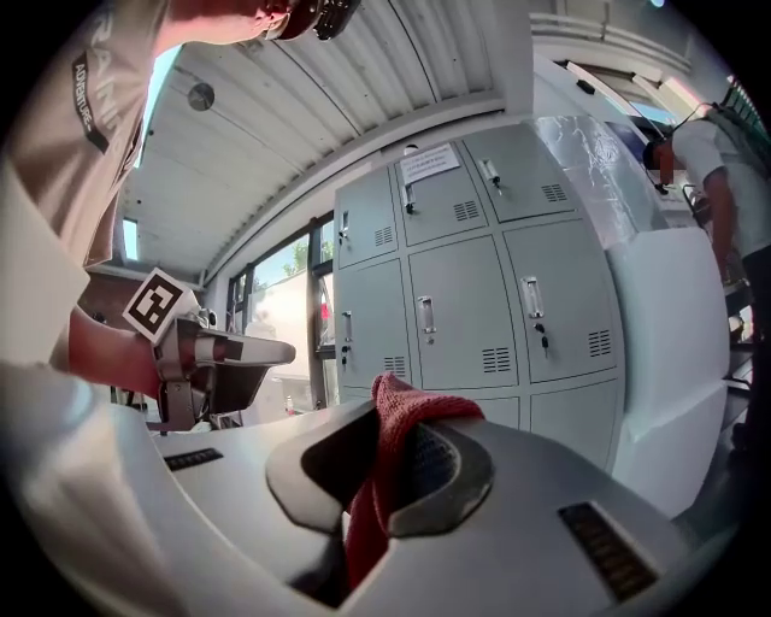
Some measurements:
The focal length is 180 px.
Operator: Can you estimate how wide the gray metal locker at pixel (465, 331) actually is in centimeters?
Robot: 25.3 cm.
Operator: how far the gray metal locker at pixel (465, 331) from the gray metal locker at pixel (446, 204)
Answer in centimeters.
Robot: 41.7 cm.
